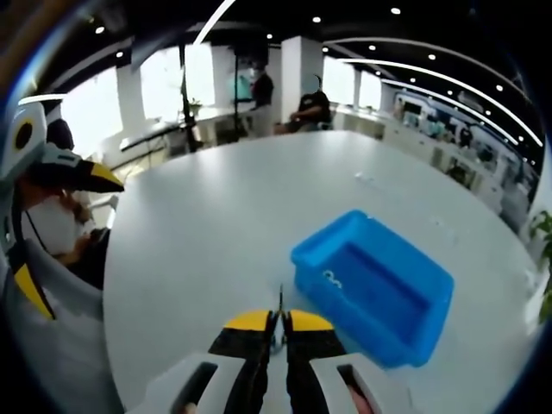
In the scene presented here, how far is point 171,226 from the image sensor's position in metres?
0.28

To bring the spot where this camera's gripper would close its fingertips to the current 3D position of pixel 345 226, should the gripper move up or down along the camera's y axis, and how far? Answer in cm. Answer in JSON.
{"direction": "up", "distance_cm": 5.5}

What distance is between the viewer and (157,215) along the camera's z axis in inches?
11.99

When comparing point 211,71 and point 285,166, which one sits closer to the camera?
point 285,166

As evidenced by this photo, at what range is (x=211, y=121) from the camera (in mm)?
1727

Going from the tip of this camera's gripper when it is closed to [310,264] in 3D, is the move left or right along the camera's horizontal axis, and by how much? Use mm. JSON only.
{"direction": "right", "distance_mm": 25}

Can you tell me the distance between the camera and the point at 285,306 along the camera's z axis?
0.604ft

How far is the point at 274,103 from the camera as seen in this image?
3.57 m

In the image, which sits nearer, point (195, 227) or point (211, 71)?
point (195, 227)

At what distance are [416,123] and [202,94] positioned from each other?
517.3 cm

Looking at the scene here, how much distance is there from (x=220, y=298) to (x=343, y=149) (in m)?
0.64

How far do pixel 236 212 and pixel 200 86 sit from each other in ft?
13.45

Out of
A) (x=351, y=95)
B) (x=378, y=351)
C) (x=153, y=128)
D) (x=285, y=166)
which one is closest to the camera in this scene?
(x=378, y=351)

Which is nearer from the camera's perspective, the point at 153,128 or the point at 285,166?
the point at 285,166

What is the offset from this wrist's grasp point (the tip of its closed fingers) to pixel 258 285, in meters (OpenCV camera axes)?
(-0.027, 0.014, 0.078)

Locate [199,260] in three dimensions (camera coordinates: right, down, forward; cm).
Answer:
(-10.7, 5.3, 22.9)

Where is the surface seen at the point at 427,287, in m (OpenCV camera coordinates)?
(0.187, 0.084, 0.162)

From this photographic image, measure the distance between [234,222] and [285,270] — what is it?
0.401 ft

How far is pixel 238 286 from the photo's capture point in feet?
0.66

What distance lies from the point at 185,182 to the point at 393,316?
1.600ft

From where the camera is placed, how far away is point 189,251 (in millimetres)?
241

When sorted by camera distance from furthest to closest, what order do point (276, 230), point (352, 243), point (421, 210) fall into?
point (421, 210)
point (276, 230)
point (352, 243)

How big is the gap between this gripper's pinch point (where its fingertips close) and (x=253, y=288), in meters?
0.08

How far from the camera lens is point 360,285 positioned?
20.0cm

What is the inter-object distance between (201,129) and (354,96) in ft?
14.47

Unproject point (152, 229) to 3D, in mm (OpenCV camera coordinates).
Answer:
(-226, 16, 272)

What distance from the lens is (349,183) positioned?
16.00 inches
